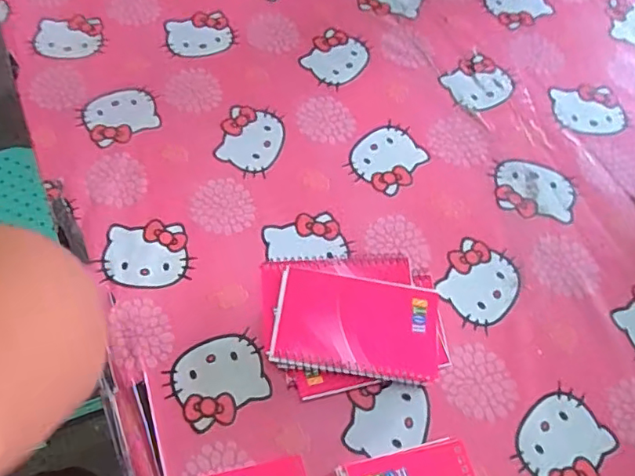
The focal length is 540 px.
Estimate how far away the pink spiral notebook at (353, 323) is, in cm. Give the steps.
Edges: (272, 319), (441, 331)
Real span ≈ 14.1 cm
Span in the image = sqrt((441 - 272)^2 + (331 - 319)^2) = 169 px
Distance from the camera = focal length * real span / span in the image = 540 * 14.1 / 169 = 45.1 cm
